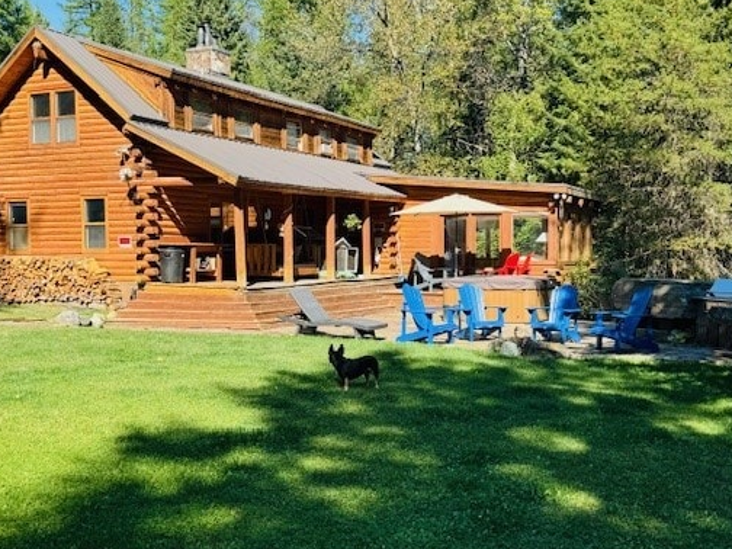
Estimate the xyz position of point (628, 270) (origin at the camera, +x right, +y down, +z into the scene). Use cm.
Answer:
(776, -11, 2331)

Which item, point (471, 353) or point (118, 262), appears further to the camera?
point (118, 262)

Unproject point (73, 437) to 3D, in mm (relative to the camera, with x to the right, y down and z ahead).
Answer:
(-2227, 1244, 6023)

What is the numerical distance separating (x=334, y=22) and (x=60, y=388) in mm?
30152

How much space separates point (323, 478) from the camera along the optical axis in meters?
5.16

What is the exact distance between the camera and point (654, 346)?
11.2 m

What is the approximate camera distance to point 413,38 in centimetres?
3356

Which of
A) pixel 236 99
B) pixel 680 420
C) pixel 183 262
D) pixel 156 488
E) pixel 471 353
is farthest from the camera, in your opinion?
pixel 236 99

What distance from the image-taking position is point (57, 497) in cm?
474

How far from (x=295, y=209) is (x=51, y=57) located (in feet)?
24.8

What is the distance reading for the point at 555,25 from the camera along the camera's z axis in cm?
3951

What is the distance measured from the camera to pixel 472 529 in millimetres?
4311

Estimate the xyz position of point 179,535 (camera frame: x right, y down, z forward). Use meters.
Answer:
(-0.99, 1.38, 4.17)

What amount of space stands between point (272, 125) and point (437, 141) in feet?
53.7

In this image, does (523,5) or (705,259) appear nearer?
(705,259)

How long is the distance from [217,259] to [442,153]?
21.7 m

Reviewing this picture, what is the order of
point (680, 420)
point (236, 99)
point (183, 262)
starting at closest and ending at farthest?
point (680, 420)
point (183, 262)
point (236, 99)

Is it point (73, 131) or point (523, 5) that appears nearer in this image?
point (73, 131)

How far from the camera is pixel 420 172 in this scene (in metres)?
35.9

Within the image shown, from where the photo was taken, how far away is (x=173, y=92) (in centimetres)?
1924

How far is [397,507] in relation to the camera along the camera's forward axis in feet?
15.2

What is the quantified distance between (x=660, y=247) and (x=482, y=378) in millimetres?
15136

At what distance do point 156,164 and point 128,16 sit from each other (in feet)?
140
